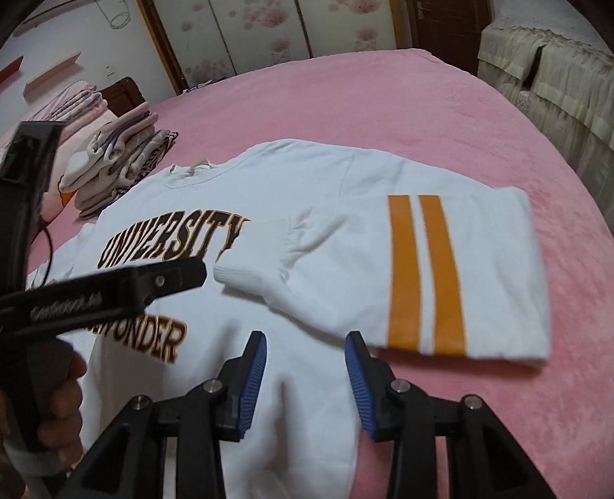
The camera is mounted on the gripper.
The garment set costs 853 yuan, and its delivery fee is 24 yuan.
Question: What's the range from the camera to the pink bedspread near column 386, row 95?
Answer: approx. 42.5 centimeters

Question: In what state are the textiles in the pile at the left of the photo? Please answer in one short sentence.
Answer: The textiles are folded and stacked.

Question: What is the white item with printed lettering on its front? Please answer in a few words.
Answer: A white sweatshirt or similar top.

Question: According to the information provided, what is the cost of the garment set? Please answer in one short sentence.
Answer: The garment set costs 853 yuan.

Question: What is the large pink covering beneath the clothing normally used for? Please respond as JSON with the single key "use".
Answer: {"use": "covering a bed"}

